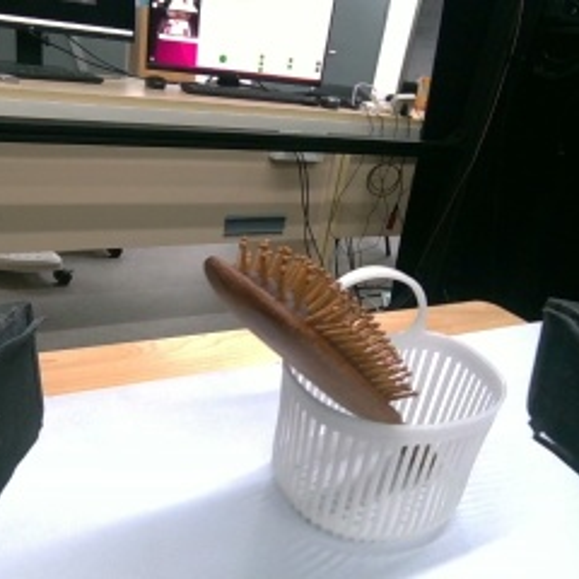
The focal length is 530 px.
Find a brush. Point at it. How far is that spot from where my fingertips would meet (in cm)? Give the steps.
Where the fingertips would meet: at (272, 324), depth ≈ 11.4 cm
Brush: at (293, 305), depth ≈ 22.3 cm
Ahead = object depth − fingertip depth = 22.3 − 11.4 = 10.9 cm
Right of the fingertips ≈ 1.8 cm
Down from the fingertips ≈ -0.1 cm
Total distance = √(ahead² + right² + down²) = √(10.9² + 1.8² + (-0.1)²) = 11.0 cm
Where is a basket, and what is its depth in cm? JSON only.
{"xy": [370, 476], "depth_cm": 28.4}
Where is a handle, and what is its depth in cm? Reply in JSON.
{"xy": [370, 271], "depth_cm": 32.6}
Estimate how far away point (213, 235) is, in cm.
160.9
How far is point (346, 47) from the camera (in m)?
4.667
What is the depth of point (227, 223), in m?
1.602
